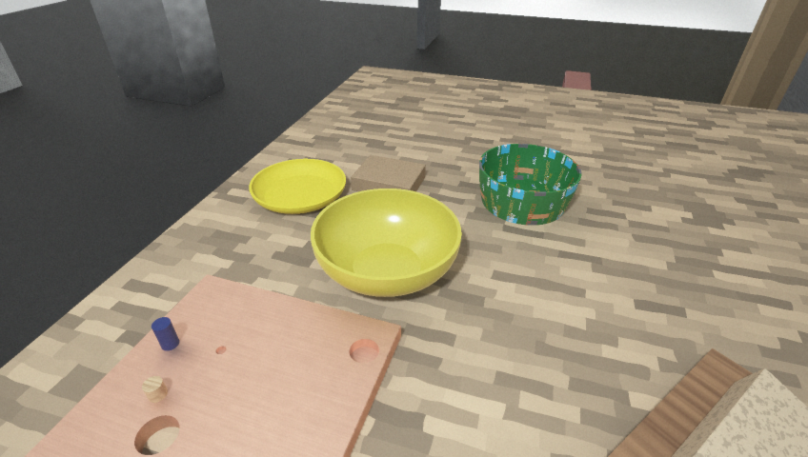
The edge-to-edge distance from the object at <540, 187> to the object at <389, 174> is 68 millimeters.
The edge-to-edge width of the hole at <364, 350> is 22 millimeters.
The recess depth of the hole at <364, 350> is 9 millimeters.
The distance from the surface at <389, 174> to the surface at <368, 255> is 127 millimeters.
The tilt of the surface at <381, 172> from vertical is 90 degrees.
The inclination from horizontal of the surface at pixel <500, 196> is 82 degrees.
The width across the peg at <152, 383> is 12 millimeters.
